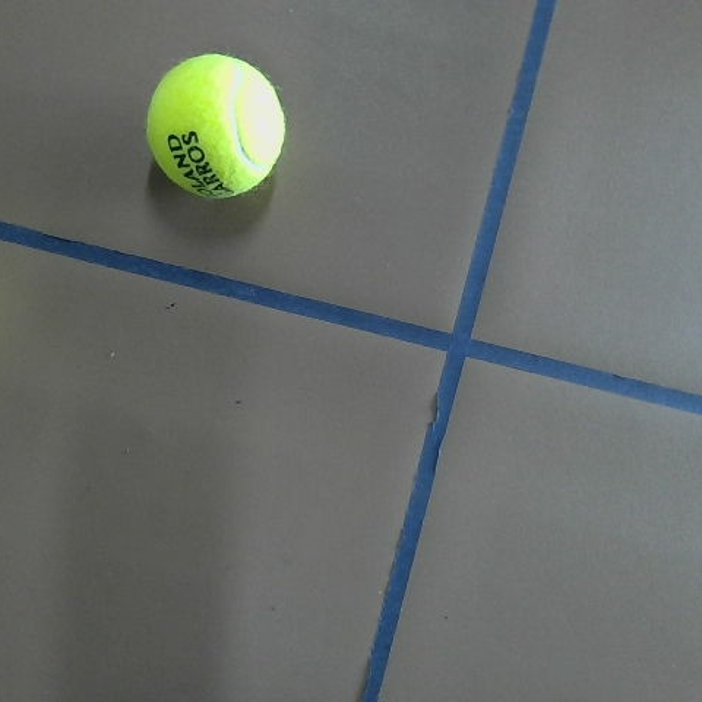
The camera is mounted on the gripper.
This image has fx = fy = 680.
Edge to edge, how wide is the tennis ball seen at x=215, y=130 in metres? Tell me briefly. I'd put it at 0.066 m.
Camera distance of the tennis ball seen at x=215, y=130 in metres? Tell me briefly. That's 0.310 m.
